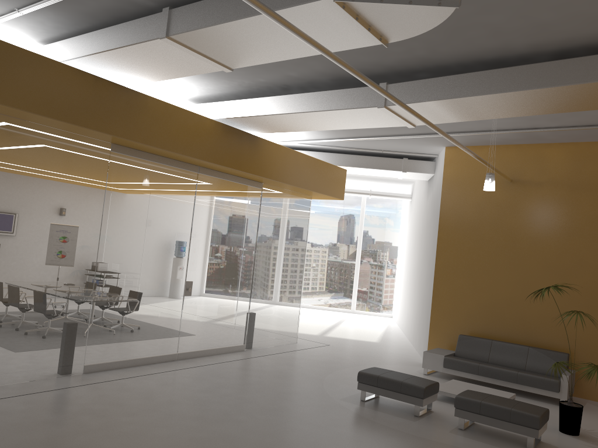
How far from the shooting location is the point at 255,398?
6.91 meters

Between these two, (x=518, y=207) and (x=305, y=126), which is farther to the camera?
(x=518, y=207)

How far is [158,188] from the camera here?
8.16 m

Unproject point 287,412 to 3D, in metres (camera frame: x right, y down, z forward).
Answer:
(-0.15, 2.35, 6.45)

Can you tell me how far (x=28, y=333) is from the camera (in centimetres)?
660

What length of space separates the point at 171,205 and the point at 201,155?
0.96 metres

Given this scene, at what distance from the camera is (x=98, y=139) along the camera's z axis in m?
7.26

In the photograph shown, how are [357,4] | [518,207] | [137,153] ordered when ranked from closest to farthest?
1. [357,4]
2. [137,153]
3. [518,207]

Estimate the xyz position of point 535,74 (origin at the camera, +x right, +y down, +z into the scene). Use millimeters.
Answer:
(2608, -1647, 5717)

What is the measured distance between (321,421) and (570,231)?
595cm

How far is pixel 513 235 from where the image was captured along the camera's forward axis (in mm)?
9835

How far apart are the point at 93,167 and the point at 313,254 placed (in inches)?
489

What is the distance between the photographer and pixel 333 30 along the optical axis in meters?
4.85

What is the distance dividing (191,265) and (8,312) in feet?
9.88

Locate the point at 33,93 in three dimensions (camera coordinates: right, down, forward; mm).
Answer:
(-3075, -1519, 5999)

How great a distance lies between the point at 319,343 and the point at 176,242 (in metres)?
4.66

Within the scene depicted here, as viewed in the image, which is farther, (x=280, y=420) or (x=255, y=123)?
(x=255, y=123)

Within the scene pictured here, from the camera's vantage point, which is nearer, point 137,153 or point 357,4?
point 357,4

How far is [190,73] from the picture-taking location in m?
6.53

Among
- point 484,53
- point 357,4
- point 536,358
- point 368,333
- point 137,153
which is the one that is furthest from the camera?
point 368,333

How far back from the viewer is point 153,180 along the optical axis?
808 centimetres

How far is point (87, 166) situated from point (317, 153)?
20.2ft

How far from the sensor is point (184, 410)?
242 inches
